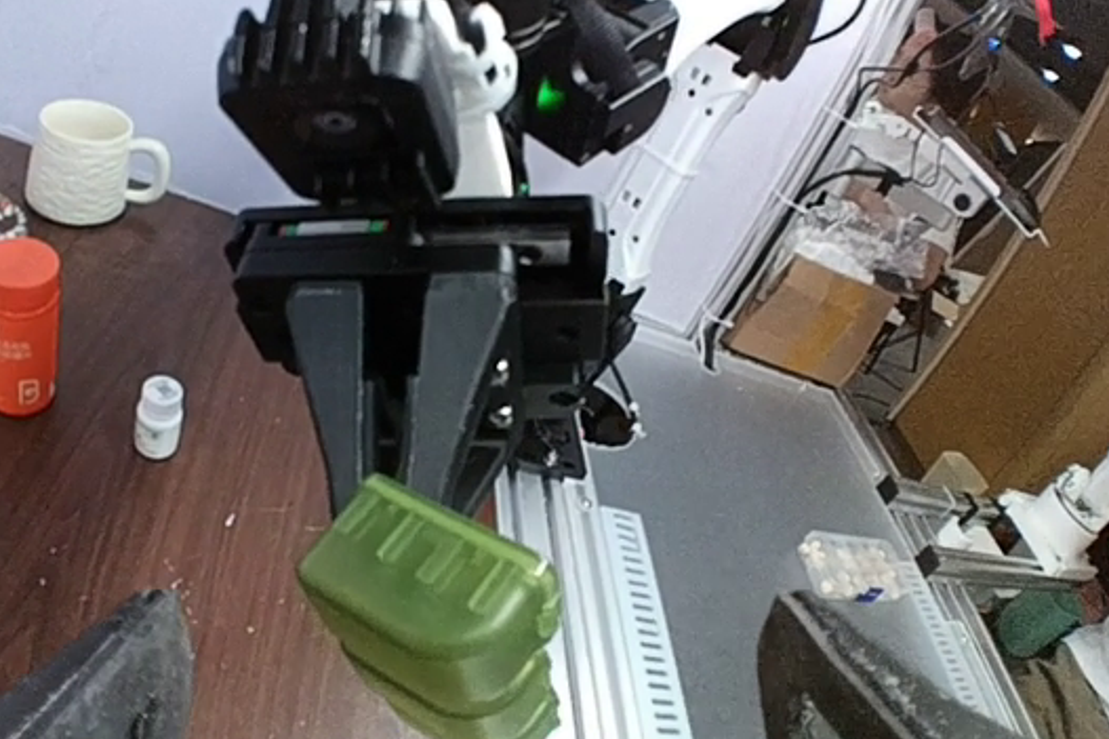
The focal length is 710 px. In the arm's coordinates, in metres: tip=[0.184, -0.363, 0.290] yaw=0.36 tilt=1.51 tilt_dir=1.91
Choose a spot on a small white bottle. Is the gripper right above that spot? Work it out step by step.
Small white bottle: at (158, 430)
Going straight down, the gripper lands at: (464, 658)
Offset right in the picture ≈ -0.121 m
Offset up in the picture ≈ 0.252 m
Picture right, in the arm's axes = (cos(yaw), sin(yaw)) = (cos(0.36), sin(0.36)) = (0.936, 0.352)
Picture up, in the arm's axes = (-sin(yaw), cos(yaw)) = (-0.352, 0.936)
Move = offset right × picture right + offset up × picture up = -0.121 × (0.936, 0.352) + 0.252 × (-0.352, 0.936) = (-0.202, 0.193) m
Goal = tip + move = (0.184, -0.363) + (-0.202, 0.193) = (-0.018, -0.170) m
Length of the move = √((-0.202)² + 0.193²) = 0.279 m
Lined up (within 0.02 m)? 0.279 ≥ 0.02, so no
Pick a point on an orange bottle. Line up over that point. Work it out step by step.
Orange bottle: at (22, 268)
Going straight down, the gripper lands at: (464, 658)
Offset right in the picture ≈ -0.222 m
Offset up in the picture ≈ 0.256 m
Picture right, in the arm's axes = (cos(yaw), sin(yaw)) = (cos(0.36), sin(0.36)) = (0.936, 0.352)
Picture up, in the arm's axes = (-sin(yaw), cos(yaw)) = (-0.352, 0.936)
Move = offset right × picture right + offset up × picture up = -0.222 × (0.936, 0.352) + 0.256 × (-0.352, 0.936) = (-0.298, 0.161) m
Goal = tip + move = (0.184, -0.363) + (-0.298, 0.161) = (-0.114, -0.202) m
Length of the move = √((-0.298)² + 0.161²) = 0.339 m
Lined up to begin with (within 0.02 m)? 0.339 ≥ 0.02, so no
